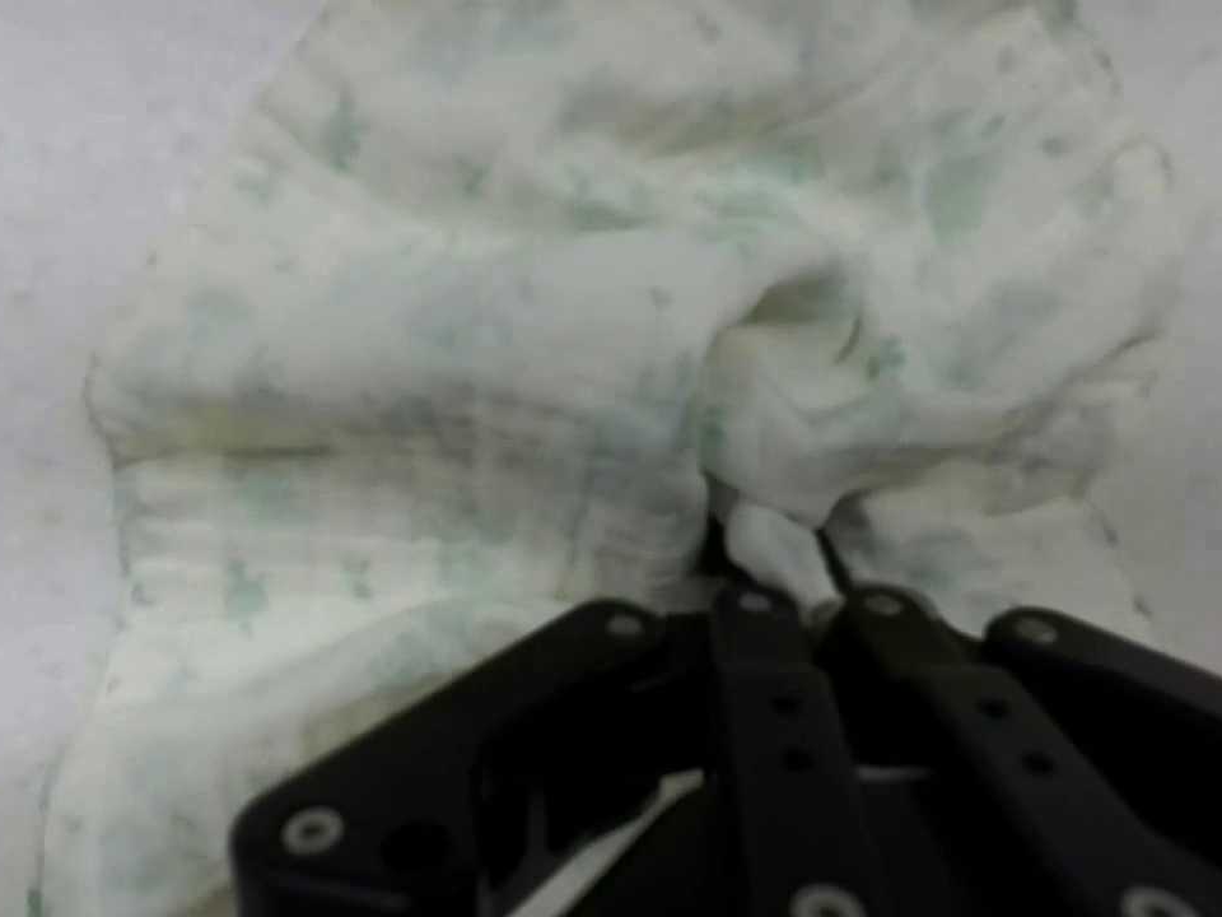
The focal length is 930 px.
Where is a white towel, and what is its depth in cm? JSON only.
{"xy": [418, 358], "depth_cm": 14.1}
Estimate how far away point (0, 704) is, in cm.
18.0
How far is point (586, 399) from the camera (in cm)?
13.8
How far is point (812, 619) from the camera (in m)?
0.135
